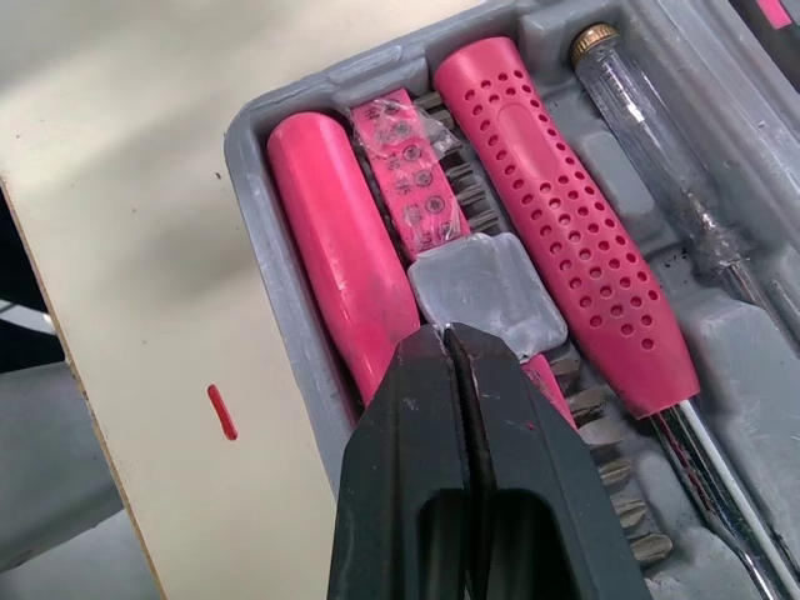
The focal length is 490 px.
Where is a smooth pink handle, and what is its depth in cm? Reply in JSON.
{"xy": [363, 290], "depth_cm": 11.4}
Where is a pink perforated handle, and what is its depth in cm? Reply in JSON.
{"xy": [604, 288], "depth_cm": 10.9}
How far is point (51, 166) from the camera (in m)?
0.162
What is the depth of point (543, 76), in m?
0.133
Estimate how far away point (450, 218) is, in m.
0.120
